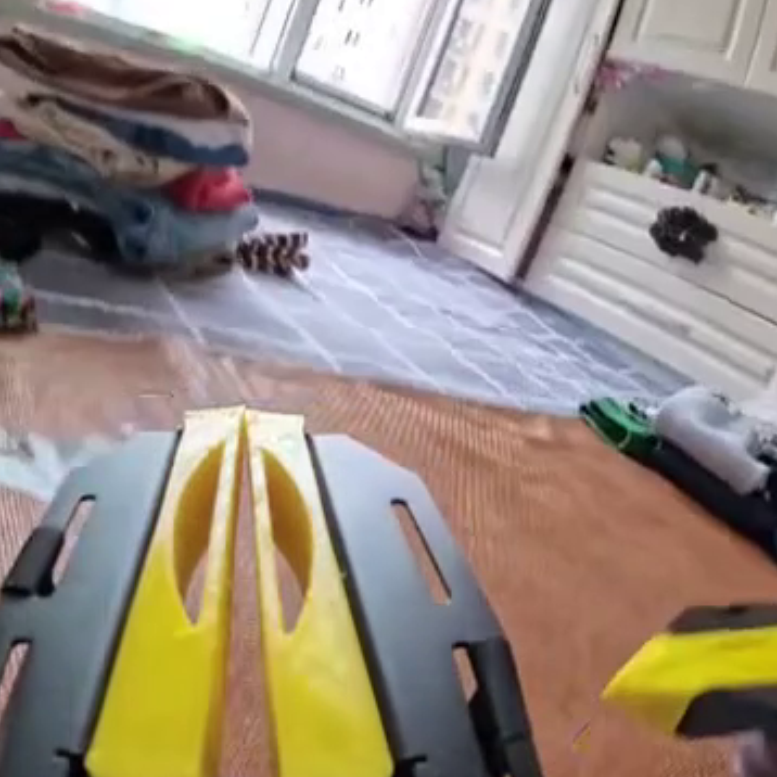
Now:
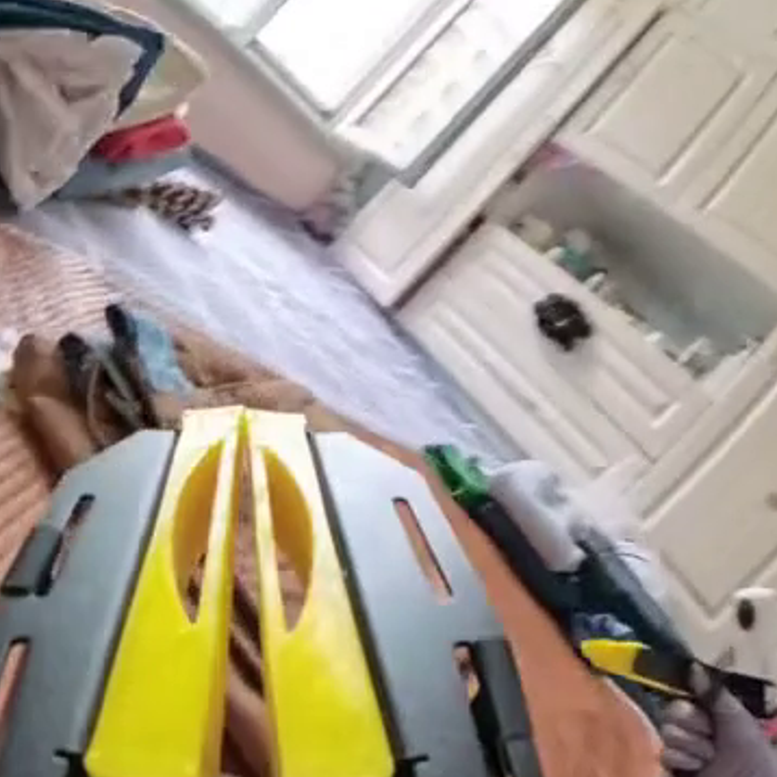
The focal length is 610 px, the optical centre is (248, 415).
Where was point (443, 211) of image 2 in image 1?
[531, 166]
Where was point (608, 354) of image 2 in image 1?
[739, 251]
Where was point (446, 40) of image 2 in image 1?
[473, 0]
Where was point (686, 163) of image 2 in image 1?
[742, 29]
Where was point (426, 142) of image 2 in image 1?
[490, 106]
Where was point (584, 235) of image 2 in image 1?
[676, 139]
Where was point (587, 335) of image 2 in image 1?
[712, 239]
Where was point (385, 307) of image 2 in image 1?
[507, 280]
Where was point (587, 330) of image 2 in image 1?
[711, 234]
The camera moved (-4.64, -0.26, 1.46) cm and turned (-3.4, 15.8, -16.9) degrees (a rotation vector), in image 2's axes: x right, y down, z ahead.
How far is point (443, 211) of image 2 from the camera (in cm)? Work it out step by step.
Same point in image 1: (531, 166)
Lens distortion: too large to triangulate
Depth by eye ~ 265.5 cm
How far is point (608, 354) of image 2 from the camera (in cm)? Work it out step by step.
Same point in image 1: (739, 251)
Lens distortion: too large to triangulate
Depth by eye ~ 209.8 cm
